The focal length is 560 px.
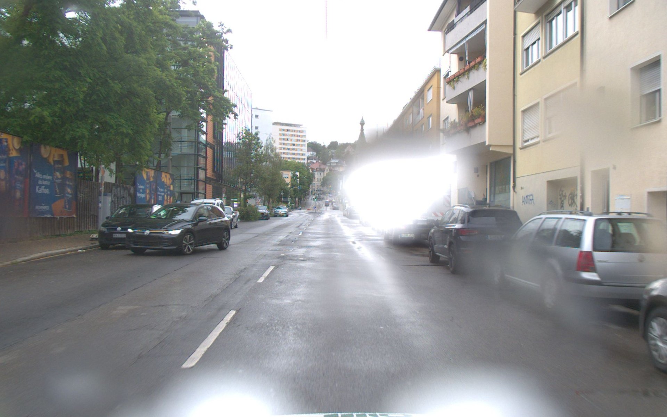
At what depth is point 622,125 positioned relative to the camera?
48.7 feet

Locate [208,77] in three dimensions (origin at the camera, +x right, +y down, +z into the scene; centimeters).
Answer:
(-754, -704, 3240)

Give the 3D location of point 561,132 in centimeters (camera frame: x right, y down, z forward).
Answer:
(751, -234, 1894)

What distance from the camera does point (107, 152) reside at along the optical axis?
2524 centimetres

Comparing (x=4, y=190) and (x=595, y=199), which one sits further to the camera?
(x=4, y=190)

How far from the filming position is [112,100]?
20.4 meters

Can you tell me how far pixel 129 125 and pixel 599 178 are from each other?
19.0 m

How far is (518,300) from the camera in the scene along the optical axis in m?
9.46

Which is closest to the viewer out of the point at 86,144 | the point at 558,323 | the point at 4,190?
the point at 558,323

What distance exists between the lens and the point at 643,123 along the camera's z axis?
13.9m

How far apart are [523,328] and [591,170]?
11.0 metres

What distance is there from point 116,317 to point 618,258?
265 inches

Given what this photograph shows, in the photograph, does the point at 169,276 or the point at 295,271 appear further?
the point at 295,271

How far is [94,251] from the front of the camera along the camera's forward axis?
56.6ft

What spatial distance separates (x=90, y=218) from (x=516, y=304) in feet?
67.9

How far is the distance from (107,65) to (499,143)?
17867 millimetres

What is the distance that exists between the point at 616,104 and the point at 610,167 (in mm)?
1711

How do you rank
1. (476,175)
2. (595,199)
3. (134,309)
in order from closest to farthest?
1. (134,309)
2. (595,199)
3. (476,175)

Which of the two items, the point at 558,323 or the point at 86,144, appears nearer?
the point at 558,323

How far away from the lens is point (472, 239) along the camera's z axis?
12980 millimetres

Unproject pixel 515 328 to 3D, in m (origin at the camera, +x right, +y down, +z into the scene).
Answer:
(2.25, 1.50, 7.16)

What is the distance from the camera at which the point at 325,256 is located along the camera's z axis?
16.3 meters

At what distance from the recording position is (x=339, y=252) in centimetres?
1786
